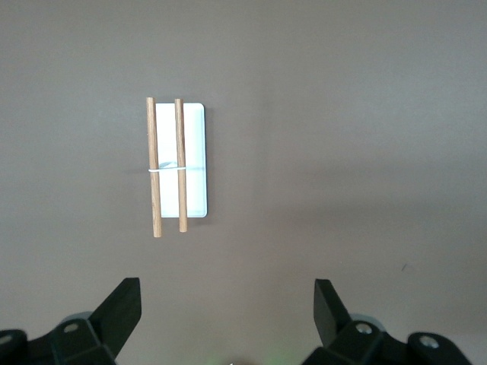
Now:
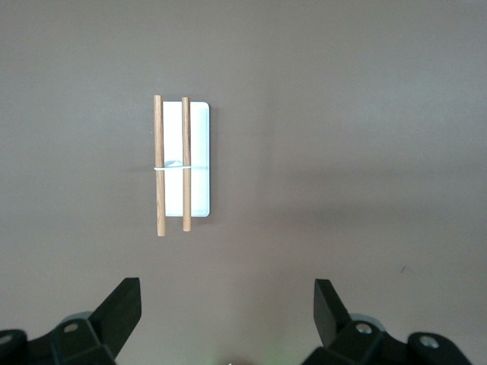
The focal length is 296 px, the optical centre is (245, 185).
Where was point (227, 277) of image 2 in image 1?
[226, 277]
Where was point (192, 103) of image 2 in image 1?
[185, 105]
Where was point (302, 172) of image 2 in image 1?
[299, 171]
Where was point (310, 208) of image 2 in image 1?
[307, 207]
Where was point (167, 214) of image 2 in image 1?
[163, 215]
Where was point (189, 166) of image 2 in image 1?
[183, 167]
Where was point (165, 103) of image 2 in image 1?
[158, 105]
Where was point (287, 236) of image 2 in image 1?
[285, 235]
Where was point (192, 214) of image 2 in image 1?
[189, 214]
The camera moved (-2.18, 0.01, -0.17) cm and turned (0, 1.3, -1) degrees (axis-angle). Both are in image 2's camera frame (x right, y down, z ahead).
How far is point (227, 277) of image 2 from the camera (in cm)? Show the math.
Match in image 1: (226, 277)
Lens distortion: small
Corrected for the turn = (226, 277) rotated by (0, -1.3, 1) degrees = (218, 277)
Shift in x = 218 - 227 = -9 px, too small to triangulate
Depth ≈ 67.3 cm
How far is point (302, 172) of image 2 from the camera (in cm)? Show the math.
Match in image 1: (299, 171)
Lens distortion: small
Corrected for the turn = (299, 171) rotated by (0, -1.3, 1) degrees = (292, 172)
Shift in x = 292 - 302 = -10 px
Pixels from centre = 292 - 245 = 47 px
Depth = (focal length · move right - pixels from centre · move ahead) / shift = (296 · (-2.18) - 47 · (-0.17)) / (-10) = (-645.28 - (-7.99)) / (-10) = -637.29 / (-10) = 63.7 cm
